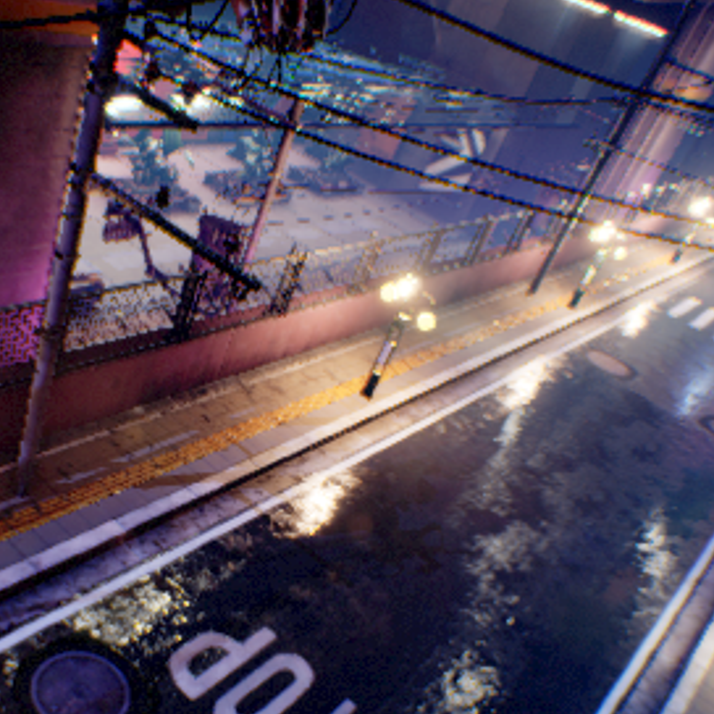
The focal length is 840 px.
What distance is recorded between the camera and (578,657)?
38.9 ft

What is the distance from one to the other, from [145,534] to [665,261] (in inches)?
1086

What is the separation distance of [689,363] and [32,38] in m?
20.2

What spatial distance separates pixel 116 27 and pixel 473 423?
436 inches

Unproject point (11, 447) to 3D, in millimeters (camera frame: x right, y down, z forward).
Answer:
(-4614, 1212, 10573)

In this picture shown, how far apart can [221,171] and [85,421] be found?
114ft

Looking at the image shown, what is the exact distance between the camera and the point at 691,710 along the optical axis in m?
11.5

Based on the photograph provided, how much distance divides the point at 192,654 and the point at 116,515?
7.21 feet

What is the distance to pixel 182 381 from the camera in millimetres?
13229

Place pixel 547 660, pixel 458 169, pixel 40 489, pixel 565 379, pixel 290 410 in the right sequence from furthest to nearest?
pixel 458 169
pixel 565 379
pixel 290 410
pixel 547 660
pixel 40 489

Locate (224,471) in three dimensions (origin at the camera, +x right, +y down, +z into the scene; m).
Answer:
(-1.98, 1.71, 12.05)

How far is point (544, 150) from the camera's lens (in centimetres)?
5496

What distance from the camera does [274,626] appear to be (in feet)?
32.9

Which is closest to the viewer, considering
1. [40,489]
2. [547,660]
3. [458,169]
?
[40,489]

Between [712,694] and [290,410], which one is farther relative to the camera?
[290,410]

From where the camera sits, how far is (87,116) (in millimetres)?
7982

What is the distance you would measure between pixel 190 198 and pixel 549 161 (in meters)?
27.3

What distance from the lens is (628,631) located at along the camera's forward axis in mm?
12866

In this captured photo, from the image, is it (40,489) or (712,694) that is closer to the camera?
(40,489)

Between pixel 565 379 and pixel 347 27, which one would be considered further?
pixel 347 27

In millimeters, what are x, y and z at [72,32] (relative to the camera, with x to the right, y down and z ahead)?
(-3467, -3812, 10259)

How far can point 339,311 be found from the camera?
54.3 feet

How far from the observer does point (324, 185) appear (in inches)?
1849
